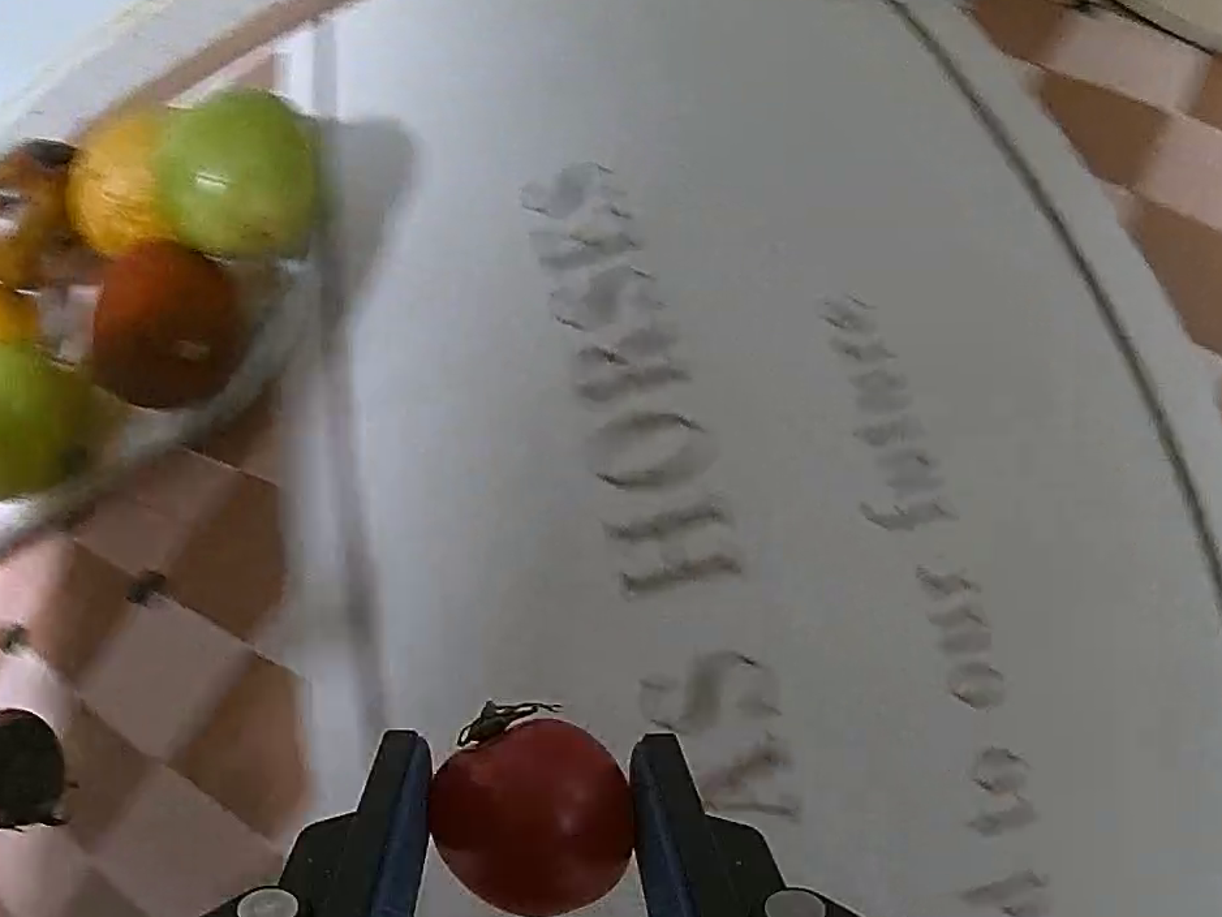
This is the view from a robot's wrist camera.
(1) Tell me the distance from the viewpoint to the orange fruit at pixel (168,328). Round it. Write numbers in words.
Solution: twenty-one centimetres
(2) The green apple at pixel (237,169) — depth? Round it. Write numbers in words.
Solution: twenty centimetres
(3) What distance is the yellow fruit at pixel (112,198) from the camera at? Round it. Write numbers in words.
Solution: twenty-three centimetres
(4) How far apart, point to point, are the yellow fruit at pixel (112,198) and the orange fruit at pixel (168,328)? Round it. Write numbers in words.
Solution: seven centimetres
